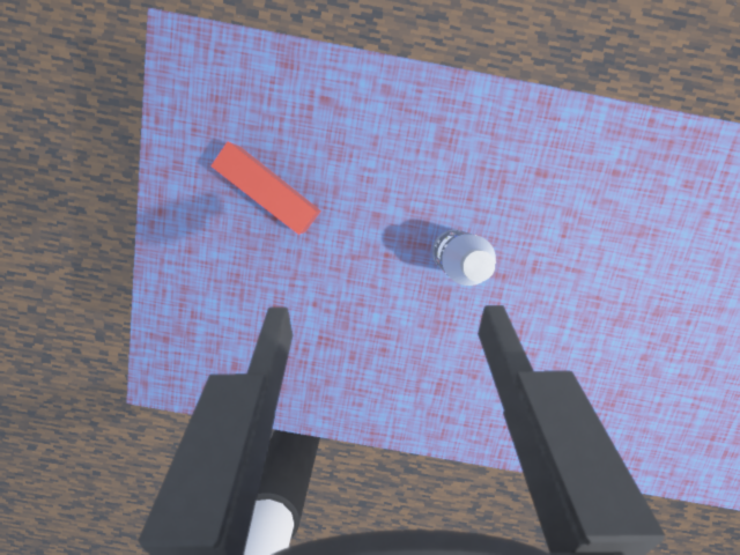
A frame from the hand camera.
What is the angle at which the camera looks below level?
79 deg
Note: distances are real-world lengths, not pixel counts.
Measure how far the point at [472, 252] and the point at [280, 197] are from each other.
8.6 in
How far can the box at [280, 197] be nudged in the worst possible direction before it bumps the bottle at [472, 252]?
5.8 in
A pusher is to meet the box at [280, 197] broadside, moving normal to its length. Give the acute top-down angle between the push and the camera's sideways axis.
56 deg
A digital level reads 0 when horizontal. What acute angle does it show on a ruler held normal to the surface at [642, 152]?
90 deg
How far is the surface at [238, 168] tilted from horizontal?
0 deg
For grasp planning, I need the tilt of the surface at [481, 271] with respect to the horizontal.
0 deg
